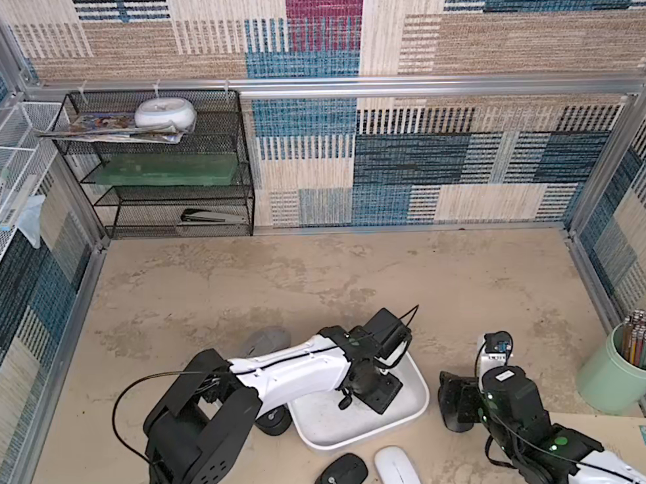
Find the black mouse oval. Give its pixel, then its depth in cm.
(339, 479), 83.5 cm
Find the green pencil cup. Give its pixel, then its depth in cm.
(621, 375), 83.0 cm
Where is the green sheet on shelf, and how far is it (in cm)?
(114, 169), 101.3 cm
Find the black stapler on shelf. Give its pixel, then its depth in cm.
(189, 213), 112.3 cm
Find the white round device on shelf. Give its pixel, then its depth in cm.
(156, 114), 90.8 cm
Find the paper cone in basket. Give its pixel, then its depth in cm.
(28, 210), 80.1 cm
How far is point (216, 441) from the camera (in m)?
0.502
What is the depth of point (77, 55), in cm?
91.0
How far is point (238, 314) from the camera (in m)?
1.080
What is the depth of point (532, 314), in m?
1.073
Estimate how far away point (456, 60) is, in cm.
94.6
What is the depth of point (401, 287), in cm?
112.3
